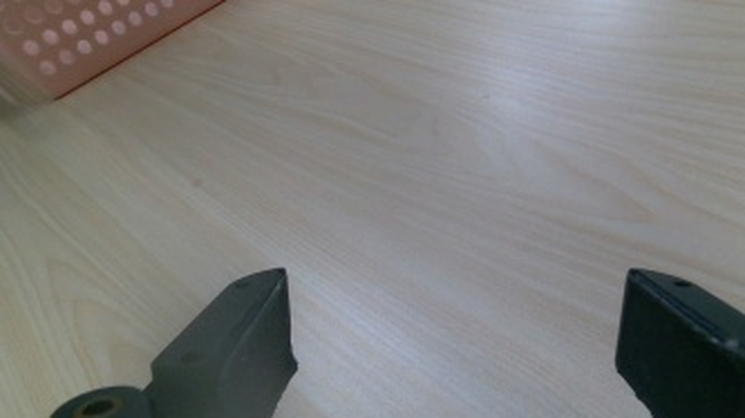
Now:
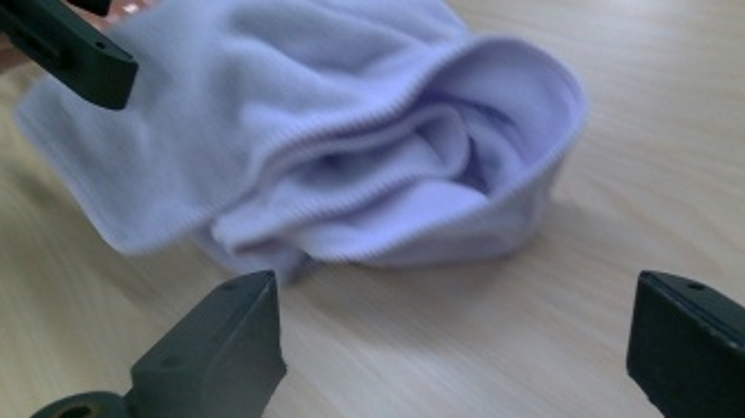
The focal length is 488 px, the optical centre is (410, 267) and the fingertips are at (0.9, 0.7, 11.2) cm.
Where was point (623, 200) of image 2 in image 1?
[559, 156]
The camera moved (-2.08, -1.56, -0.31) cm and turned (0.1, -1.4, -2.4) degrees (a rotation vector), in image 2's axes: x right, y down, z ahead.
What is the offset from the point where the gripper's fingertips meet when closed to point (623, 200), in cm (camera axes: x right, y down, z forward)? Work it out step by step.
In image 1: (559, 156)
Lens distortion: small
Corrected for the turn = (559, 156) rotated by (-0.1, 1.4, 2.4) degrees = (577, 163)
Shift in x = 577 − 623 = -46 px
Pixels from centre = 577 − 410 = 167 px
Depth = (focal length × move right − pixels from centre × move ahead) ÷ shift = (488 × (-2.08) − 167 × (-0.31)) ÷ (-46) = (-1015.04 − (-51.77)) ÷ (-46) = -963.27 ÷ (-46) = 20.9 cm
Right of the camera = (x − centre x) × depth ÷ focal length = (623 − 410) × 20.9 ÷ 488 = 9.1 cm
Down from the camera = (y − centre y) × depth ÷ focal length = (200 − 267) × 20.9 ÷ 488 = -2.9 cm
From the fingertips = (right, down, depth) − fingertips = (9.1, -2.9, 20.9) − (0.9, 0.7, 11.2) = (8.2, -3.6, 9.7) cm
Between the fingers? no
